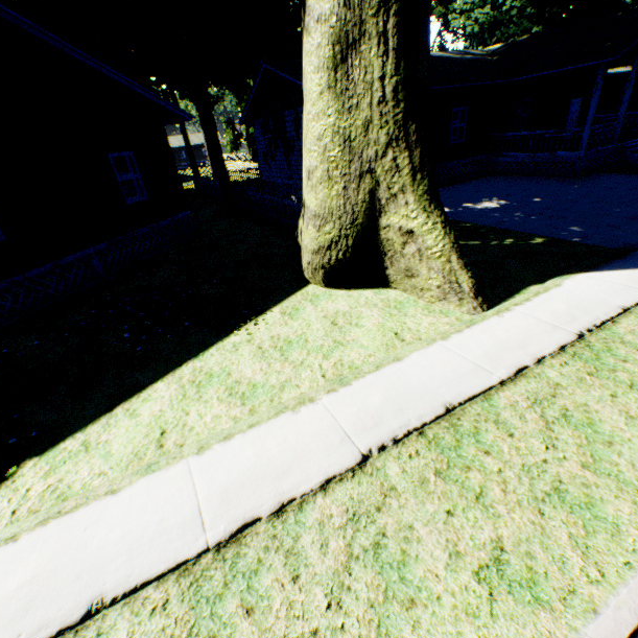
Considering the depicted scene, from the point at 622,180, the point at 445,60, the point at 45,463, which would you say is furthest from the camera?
the point at 445,60

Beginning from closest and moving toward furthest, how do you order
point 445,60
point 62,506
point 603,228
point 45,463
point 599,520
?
point 599,520 < point 62,506 < point 45,463 < point 603,228 < point 445,60

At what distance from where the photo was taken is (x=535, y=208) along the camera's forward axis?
12.0m

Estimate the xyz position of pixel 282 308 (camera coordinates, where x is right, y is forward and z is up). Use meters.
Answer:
(-0.82, 7.46, 0.23)

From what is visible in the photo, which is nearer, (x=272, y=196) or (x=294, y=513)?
(x=294, y=513)

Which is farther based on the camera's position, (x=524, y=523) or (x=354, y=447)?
(x=354, y=447)

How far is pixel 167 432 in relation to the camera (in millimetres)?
4567

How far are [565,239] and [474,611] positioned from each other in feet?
31.3

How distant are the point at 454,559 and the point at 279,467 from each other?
1.88m

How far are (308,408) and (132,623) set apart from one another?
2580 millimetres

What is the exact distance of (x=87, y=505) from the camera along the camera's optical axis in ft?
11.9

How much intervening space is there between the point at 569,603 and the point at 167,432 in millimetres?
4469

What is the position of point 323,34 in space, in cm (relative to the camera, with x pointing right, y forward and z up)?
(8, 615, 523)

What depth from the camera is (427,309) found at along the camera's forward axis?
261 inches

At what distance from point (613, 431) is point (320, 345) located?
403cm

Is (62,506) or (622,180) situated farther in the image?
(622,180)

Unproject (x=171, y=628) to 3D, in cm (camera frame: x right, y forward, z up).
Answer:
(-114, 260, -240)

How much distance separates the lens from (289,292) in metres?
8.16

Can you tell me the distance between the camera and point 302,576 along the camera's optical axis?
2.79 metres

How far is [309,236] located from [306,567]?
650 centimetres

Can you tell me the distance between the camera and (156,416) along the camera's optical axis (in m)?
4.89

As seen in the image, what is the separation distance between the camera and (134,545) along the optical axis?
3.19m

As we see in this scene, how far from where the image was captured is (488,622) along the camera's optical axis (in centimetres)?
240
